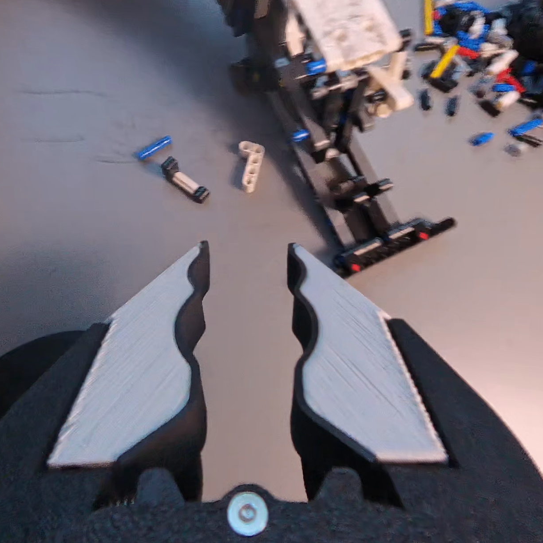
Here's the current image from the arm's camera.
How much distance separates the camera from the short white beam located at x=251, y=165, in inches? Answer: Approximately 9.0 in.
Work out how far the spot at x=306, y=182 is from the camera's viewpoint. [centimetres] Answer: Approximately 22.8 cm.
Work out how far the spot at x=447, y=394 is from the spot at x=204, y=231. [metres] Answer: It comes to 0.169 m.
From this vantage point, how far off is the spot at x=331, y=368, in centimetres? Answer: Maybe 8.1 cm.
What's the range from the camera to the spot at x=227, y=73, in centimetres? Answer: Depth: 25.7 cm.
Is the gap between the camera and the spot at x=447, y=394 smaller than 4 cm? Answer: no
